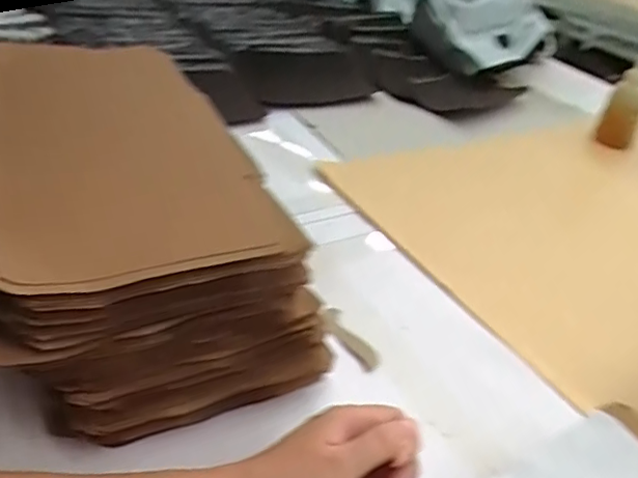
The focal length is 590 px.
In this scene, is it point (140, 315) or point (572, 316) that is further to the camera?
point (572, 316)

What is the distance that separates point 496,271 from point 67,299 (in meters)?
0.806

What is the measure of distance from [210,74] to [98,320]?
64.9cm

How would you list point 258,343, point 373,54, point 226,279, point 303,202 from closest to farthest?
point 226,279 → point 258,343 → point 303,202 → point 373,54

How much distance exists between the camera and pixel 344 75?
109.6 centimetres

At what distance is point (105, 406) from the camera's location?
0.374m

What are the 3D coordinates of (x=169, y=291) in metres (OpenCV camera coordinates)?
(-0.090, 0.032, 0.354)

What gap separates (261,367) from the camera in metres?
0.421

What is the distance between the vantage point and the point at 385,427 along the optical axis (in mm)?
368

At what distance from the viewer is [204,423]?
0.429 metres

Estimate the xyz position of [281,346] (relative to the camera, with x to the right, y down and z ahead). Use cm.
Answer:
(-2.7, 7.8, 42.5)

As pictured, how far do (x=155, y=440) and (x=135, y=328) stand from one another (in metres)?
0.102

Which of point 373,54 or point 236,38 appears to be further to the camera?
point 373,54

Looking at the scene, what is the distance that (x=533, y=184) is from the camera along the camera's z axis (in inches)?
38.72

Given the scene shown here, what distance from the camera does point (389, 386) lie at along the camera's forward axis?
49.3 centimetres

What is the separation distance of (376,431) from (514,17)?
42.03 inches

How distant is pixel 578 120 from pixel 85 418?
3.009ft

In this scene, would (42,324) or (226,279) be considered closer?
(42,324)

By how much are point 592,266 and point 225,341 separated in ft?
2.648

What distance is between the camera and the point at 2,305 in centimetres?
32.2

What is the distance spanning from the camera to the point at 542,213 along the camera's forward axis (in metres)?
0.989

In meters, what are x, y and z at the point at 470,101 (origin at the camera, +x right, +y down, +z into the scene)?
(0.282, -0.256, 1.082)

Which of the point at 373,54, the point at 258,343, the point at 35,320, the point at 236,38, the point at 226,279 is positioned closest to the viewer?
the point at 35,320
